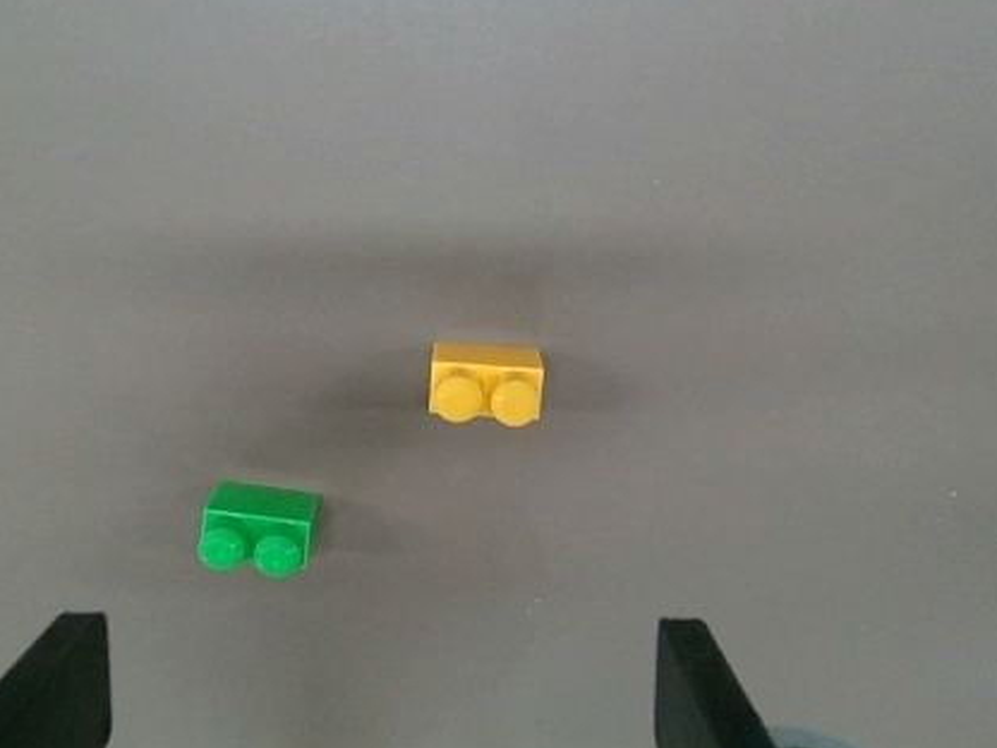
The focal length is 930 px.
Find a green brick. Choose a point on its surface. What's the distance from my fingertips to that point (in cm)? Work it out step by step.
Where the fingertips would meet: at (387, 637), depth ≈ 16.4 cm
Green brick: at (260, 528), depth ≈ 53.7 cm
Forward = object depth − fingertip depth = 53.7 − 16.4 = 37.3 cm
Right of the fingertips ≈ -9.7 cm
Down from the fingertips ≈ 7.8 cm
Distance = √(forward² + right² + down²) = √(37.3² + (-9.7)² + 7.8²) = 39.3 cm
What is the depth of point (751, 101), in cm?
51.8
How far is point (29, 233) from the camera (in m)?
0.537
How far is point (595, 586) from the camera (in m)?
0.592
